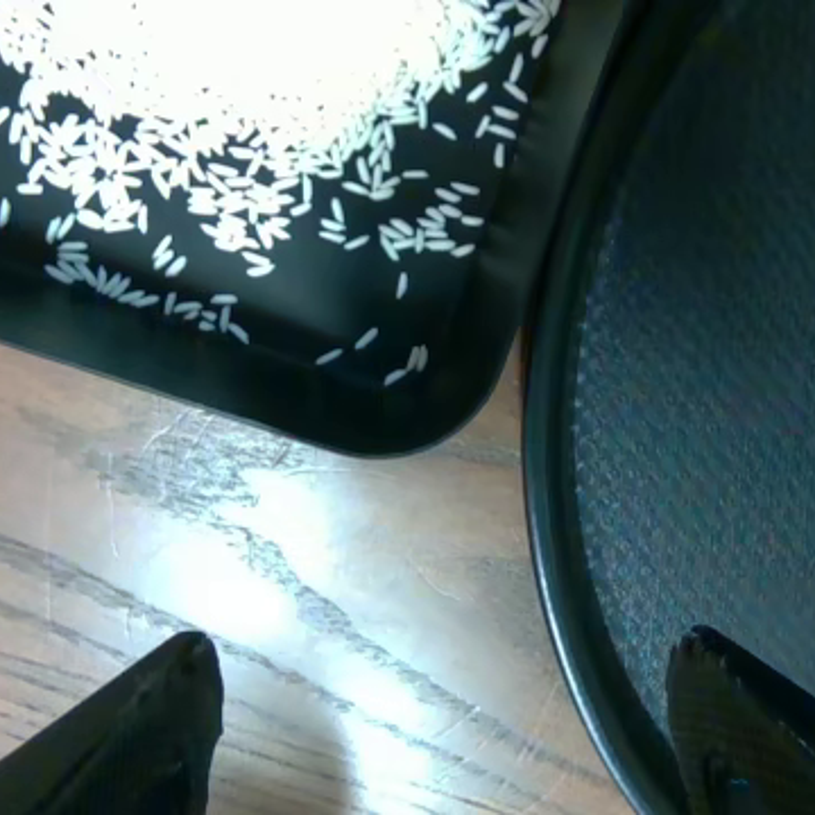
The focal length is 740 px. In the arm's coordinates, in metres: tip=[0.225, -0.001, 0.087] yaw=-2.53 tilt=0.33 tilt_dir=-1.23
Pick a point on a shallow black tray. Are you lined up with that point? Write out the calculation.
Shallow black tray: at (374, 419)
Spot straight below the gripper: (405, 483)
Error right in the image ≈ -0.008 m
Error up in the image ≈ 0.019 m
Image right, in the arm's axes = (cos(yaw), sin(yaw)) = (cos(-2.53), sin(-2.53)) = (-0.819, -0.574)
Image up, in the arm's axes = (-sin(yaw), cos(yaw)) = (0.574, -0.819)
Move = error right × image right + error up × image up = -0.008 × (-0.819, -0.574) + 0.019 × (0.574, -0.819) = (0.017, -0.011) m
Goal = tip + move = (0.225, -0.001) + (0.017, -0.011) = (0.242, -0.012) m
Length of the move = √(0.017² + (-0.011)²) = 0.02025 m
Lined up (within 0.02 m)? 0.02025 ≥ 0.02, so no
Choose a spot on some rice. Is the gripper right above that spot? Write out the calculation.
Rice: at (218, 91)
Spot straight below the gripper: (405, 483)
Error right in the image ≈ -0.042 m
Error up in the image ≈ 0.093 m
Image right, in the arm's axes = (cos(yaw), sin(yaw)) = (cos(-2.53), sin(-2.53)) = (-0.819, -0.574)
Image up, in the arm's axes = (-sin(yaw), cos(yaw)) = (0.574, -0.819)
Move = error right × image right + error up × image up = -0.042 × (-0.819, -0.574) + 0.093 × (0.574, -0.819) = (0.088, -0.052) m
Goal = tip + move = (0.225, -0.001) + (0.088, -0.052) = (0.313, -0.053) m
Length of the move = √(0.088² + (-0.052)²) = 0.102 m
Lined up (within 0.02 m)? 0.102 ≥ 0.02, so no
